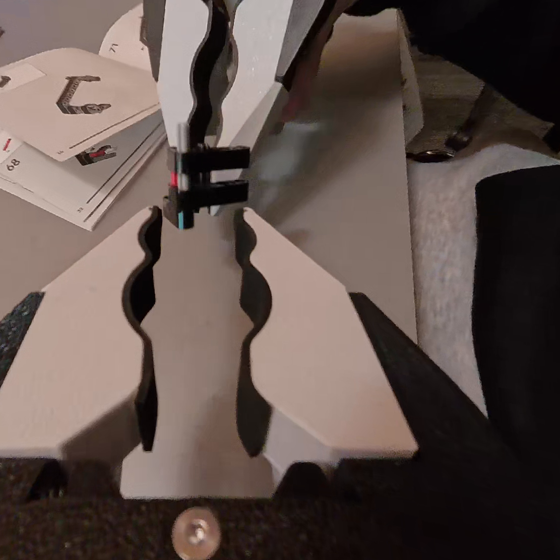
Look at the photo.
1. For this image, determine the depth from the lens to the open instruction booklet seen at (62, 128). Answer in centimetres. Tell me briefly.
Approximately 21.1 cm.
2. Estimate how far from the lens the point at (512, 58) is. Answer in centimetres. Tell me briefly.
Somewhere near 24.5 cm.
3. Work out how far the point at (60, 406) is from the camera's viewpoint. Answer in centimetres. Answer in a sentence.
The point at (60, 406) sits about 6.5 cm away.
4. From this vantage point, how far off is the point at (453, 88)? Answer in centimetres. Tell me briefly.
About 137.2 cm.
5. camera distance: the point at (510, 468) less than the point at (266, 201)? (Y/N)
Y
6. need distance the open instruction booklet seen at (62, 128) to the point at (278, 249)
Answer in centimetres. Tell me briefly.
About 17.9 cm, straight-line.
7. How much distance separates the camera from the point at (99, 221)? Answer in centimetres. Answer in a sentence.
The depth is 23.2 cm.
